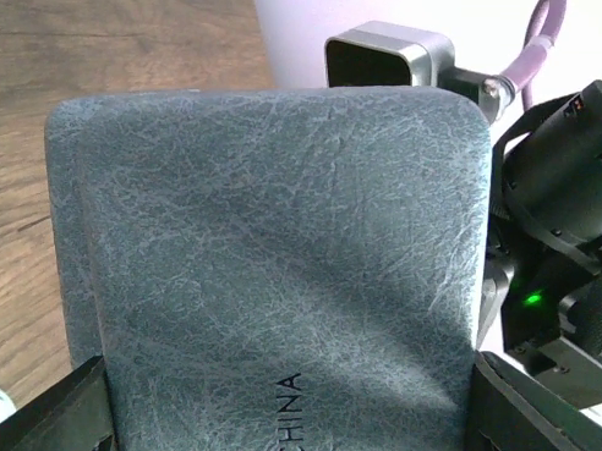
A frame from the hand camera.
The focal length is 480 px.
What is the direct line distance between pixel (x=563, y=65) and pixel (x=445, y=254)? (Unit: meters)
0.596
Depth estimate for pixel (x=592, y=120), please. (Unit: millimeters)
196
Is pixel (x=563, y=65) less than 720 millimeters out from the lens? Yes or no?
Yes.
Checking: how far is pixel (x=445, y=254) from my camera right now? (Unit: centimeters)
7.4
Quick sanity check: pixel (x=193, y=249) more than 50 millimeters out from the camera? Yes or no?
Yes.
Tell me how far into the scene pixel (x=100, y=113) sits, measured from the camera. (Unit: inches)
2.7
